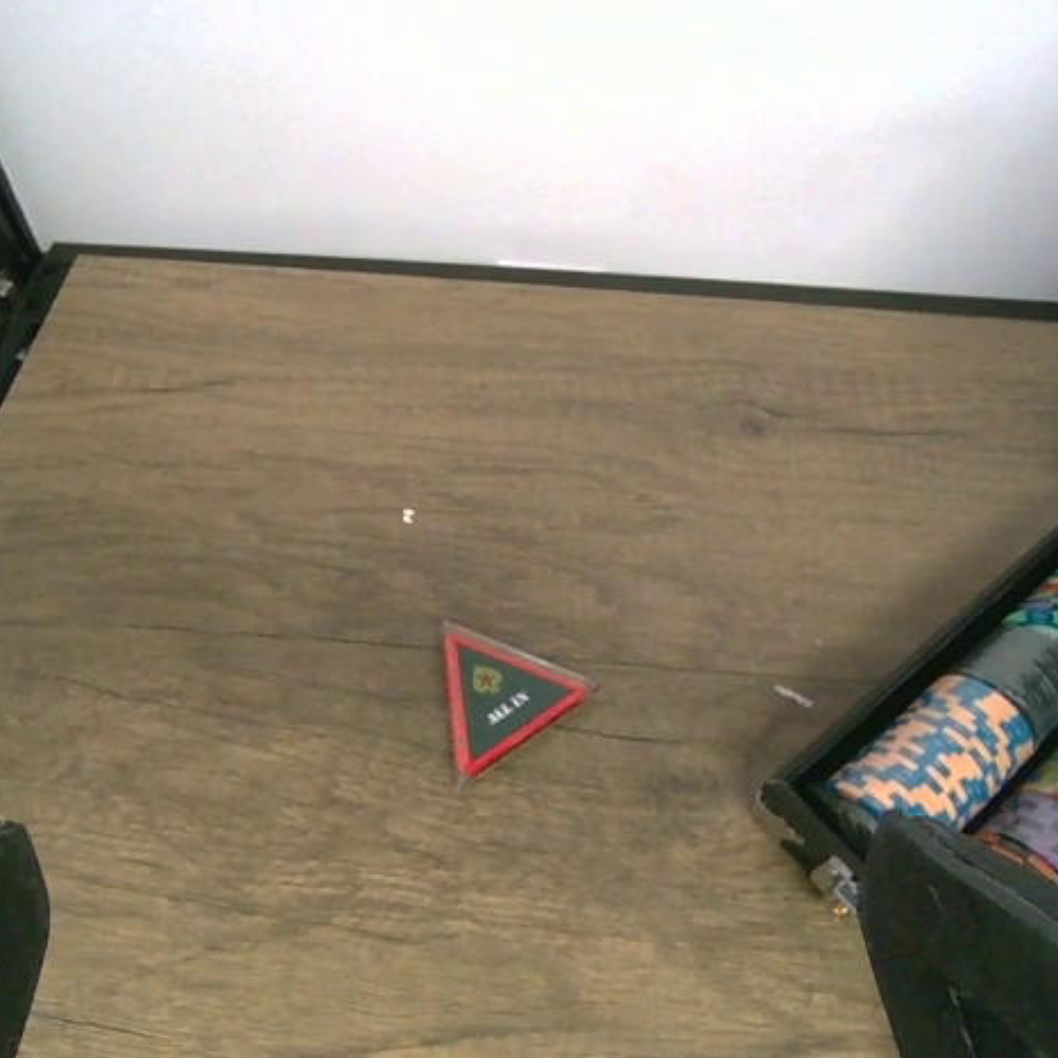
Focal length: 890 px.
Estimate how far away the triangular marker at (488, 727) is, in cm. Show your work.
Physical size ≈ 5.5 cm
Edge pixels: (469, 775), (520, 651)
Apparent size = √((520 - 469)² + (775 - 651)²) = 134 px
Depth = focal length · physical size / apparent size = 890 · 5.5 / 134 = 36.5 cm
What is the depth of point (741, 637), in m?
0.374
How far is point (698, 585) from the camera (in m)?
0.389
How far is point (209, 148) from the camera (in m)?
0.482
